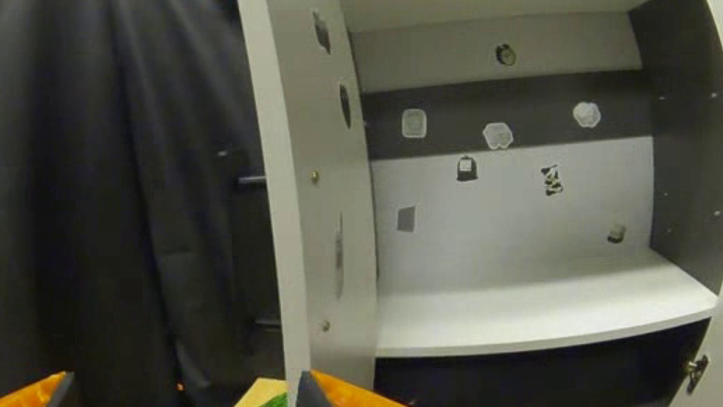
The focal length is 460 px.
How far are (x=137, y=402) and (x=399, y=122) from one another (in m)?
0.719

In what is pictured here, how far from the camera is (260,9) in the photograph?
0.192 metres

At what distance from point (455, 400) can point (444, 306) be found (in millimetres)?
169

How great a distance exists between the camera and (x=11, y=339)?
44.3cm

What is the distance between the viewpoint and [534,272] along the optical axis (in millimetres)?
716

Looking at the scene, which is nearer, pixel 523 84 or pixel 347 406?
pixel 347 406

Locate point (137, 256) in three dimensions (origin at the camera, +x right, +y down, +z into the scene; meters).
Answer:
(-0.397, 0.115, 0.726)

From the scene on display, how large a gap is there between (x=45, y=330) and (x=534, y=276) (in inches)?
30.66

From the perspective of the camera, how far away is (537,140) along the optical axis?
677 millimetres

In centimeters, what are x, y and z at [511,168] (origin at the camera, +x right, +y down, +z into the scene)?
(24.5, -5.7, 69.1)

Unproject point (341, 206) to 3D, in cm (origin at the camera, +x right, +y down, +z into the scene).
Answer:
(-1.3, 0.2, 30.4)

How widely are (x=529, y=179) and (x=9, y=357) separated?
2.708 feet

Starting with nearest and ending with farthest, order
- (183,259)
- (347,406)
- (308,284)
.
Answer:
(347,406) < (308,284) < (183,259)

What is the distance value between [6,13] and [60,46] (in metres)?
0.124

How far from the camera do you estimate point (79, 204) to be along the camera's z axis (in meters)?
0.600

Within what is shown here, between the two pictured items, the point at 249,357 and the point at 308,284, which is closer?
the point at 308,284

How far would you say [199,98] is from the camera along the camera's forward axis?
0.738 meters

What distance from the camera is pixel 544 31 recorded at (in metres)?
0.640

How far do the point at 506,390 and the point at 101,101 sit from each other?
0.860 m

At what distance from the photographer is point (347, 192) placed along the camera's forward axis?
0.325 metres

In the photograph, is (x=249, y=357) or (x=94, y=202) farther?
(x=249, y=357)

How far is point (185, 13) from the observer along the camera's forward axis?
70.6 cm

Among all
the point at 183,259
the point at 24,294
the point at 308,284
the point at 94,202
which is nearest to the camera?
the point at 308,284
